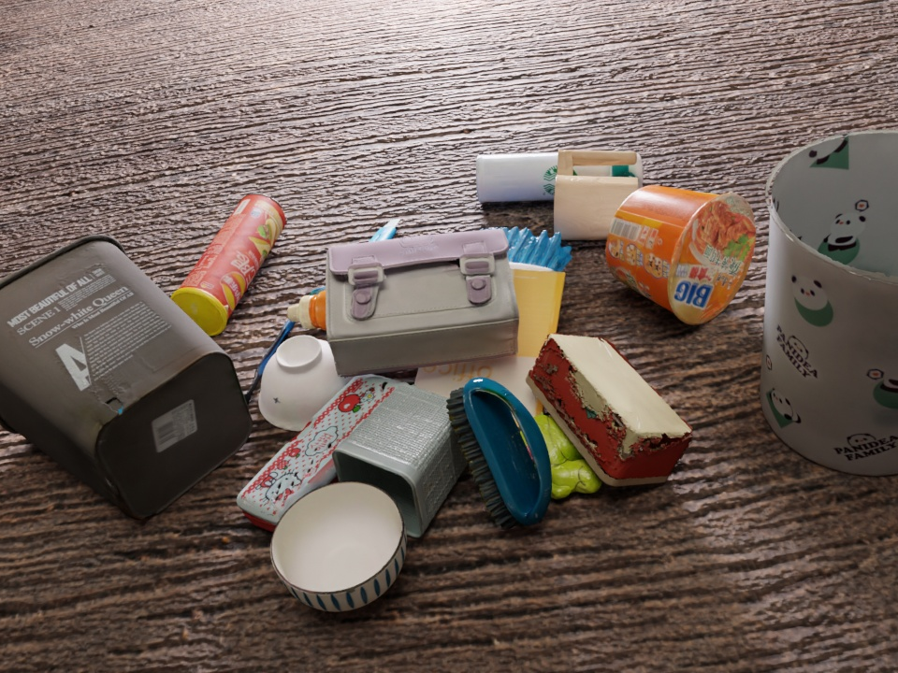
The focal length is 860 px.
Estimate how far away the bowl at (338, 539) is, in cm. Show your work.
Opposite edges: (270, 546), (405, 546)
True size across the line of sight ≈ 11.9 cm
Size in pixels = 405 - 270 = 135 px
Depth = focal length * true size / size in pixels = 860 * 11.9 / 135 = 75.8 cm
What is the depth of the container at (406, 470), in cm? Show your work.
Opposite edges: (445, 397), (373, 486)
True size across the line of sight ≈ 10.9 cm
Size in pixels = sqrt((445 - 373)^2 + (486 - 397)^2) = 114 px
Depth = focal length * true size / size in pixels = 860 * 10.9 / 114 = 82.2 cm
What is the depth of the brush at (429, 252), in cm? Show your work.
Opposite edges: (330, 270), (571, 251)
True size across the line of sight ≈ 29.8 cm
Size in pixels = sqrt((571 - 330)^2 + (270 - 251)^2) = 242 px
Depth = focal length * true size / size in pixels = 860 * 29.8 / 242 = 105.9 cm
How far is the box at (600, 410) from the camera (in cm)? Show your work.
Opposite edges: (542, 345), (667, 477)
True size across the line of sight ≈ 17.7 cm
Size in pixels = sqrt((667 - 542)^2 + (477 - 345)^2) = 182 px
Depth = focal length * true size / size in pixels = 860 * 17.7 / 182 = 83.6 cm
